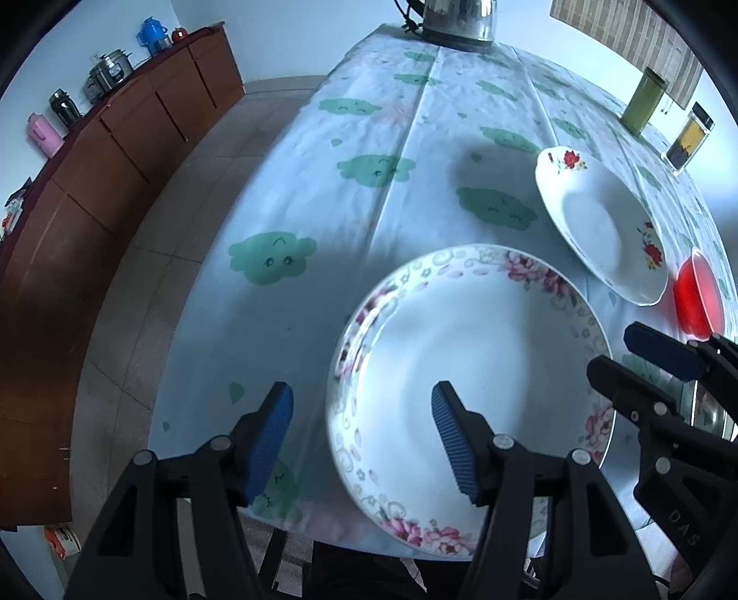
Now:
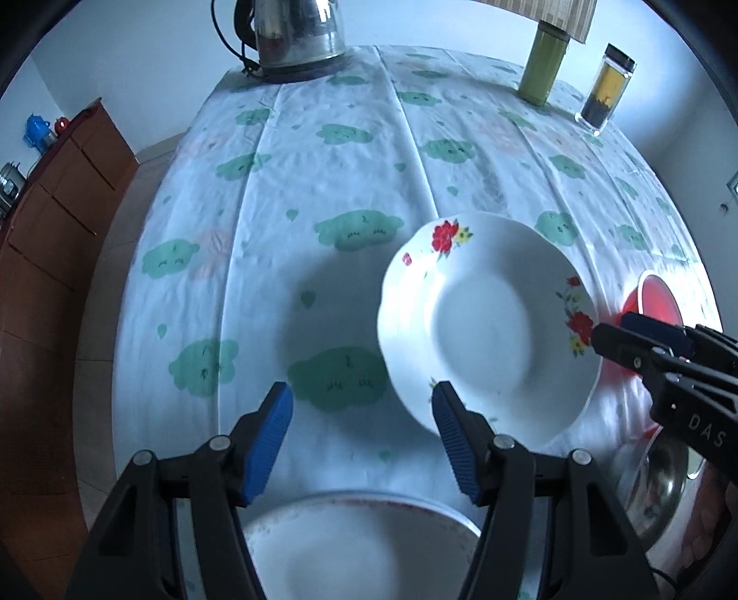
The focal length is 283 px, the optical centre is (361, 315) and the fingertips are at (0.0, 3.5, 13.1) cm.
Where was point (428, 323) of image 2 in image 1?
[559, 203]
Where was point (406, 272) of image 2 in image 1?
[549, 163]
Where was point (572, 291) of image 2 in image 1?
[647, 230]
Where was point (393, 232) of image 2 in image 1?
[533, 150]
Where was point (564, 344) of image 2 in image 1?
[642, 260]
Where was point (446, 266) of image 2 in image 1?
[569, 177]
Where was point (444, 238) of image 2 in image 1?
[570, 160]
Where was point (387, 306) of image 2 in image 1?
[541, 170]
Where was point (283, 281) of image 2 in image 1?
[457, 143]
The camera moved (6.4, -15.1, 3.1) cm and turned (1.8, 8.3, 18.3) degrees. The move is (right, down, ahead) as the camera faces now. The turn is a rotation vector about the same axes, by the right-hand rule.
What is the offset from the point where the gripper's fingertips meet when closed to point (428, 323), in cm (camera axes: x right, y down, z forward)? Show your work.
Same point in image 1: (559, 203)
Lens distortion: too large to triangulate
Estimated depth ≈ 19.3 cm
Right of the camera = (x - centre x) * depth / focal length = (428 - 361) * 19.3 / 283 = 4.6 cm
Down from the camera = (y - centre y) * depth / focal length = (323 - 315) * 19.3 / 283 = 0.5 cm
From the fingertips = (right, down, depth) - fingertips = (4.6, 0.5, 19.3) - (0.0, 3.5, 13.1) = (4.6, -3.0, 6.2) cm
Between the fingers? no
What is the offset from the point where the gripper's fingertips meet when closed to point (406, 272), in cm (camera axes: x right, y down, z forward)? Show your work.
Same point in image 1: (549, 163)
Lens distortion: too large to triangulate
Estimated depth ≈ 18.5 cm
Right of the camera = (x - centre x) * depth / focal length = (406 - 361) * 18.5 / 283 = 2.9 cm
Down from the camera = (y - centre y) * depth / focal length = (272 - 315) * 18.5 / 283 = -2.8 cm
From the fingertips = (right, down, depth) - fingertips = (2.9, -2.8, 18.5) - (0.0, 3.5, 13.1) = (2.9, -6.3, 5.4) cm
Between the fingers? no
